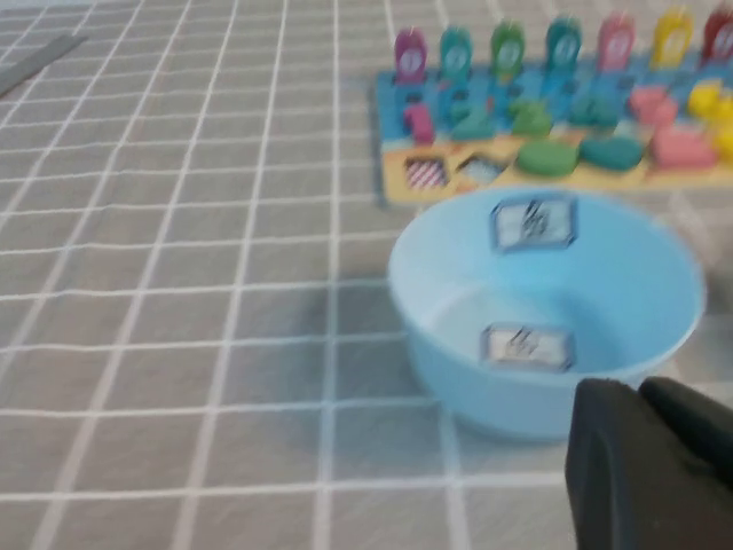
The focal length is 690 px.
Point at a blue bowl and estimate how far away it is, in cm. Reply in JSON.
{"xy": [530, 291], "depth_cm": 34.5}
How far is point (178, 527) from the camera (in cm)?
25.9
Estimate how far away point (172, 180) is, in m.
0.454
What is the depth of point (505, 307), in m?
0.340
